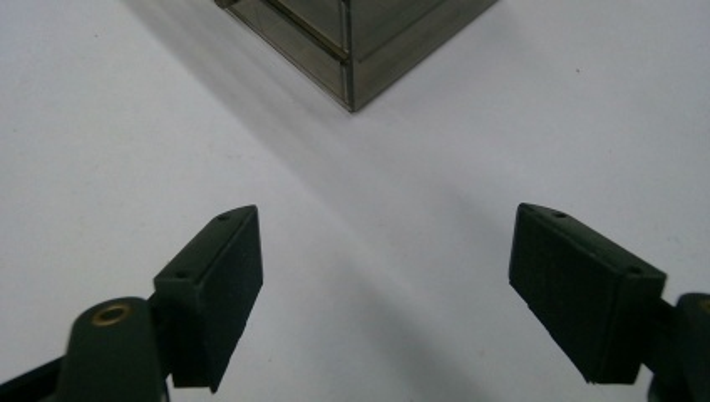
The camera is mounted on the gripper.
Distance from camera to the point at (486,92): does it exceed 300 millimetres? Answer yes or no. Answer: No
What's the depth to the point at (660,168)? Answer: 179 millimetres
Say the depth of the drawer box at pixel (360,42). Answer: 157 millimetres
